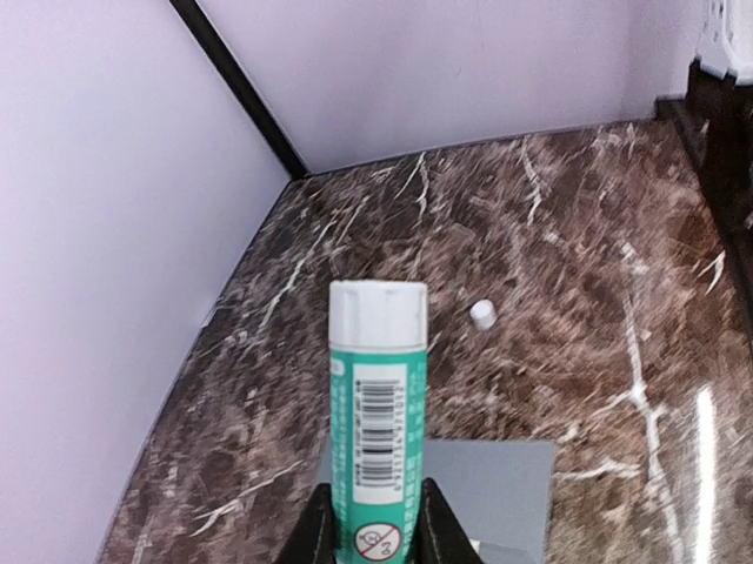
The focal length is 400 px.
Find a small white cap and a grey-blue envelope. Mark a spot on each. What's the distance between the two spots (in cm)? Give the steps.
Small white cap: at (482, 311), depth ≈ 38.4 cm
Grey-blue envelope: at (500, 481), depth ≈ 28.9 cm
Offset in the image plane ≈ 13.3 cm
Depth offset = 38.4 - 28.9 = 9.5 cm
Total distance = sqrt(offset in the image plane^2 + depth offset^2) = sqrt(13.3^2 + 9.5^2) = 16.3 cm
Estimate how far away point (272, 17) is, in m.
0.601
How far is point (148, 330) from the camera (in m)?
0.559
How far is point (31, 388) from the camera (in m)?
0.389
